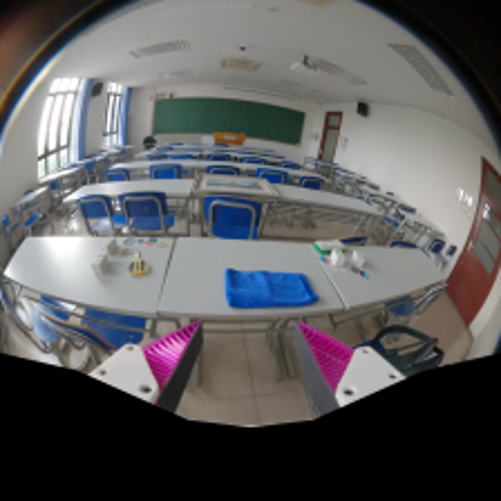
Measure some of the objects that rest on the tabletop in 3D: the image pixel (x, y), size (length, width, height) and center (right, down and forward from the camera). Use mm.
blue towel: [253, 289], [295, 144, 23], [68, 124, 625] mm

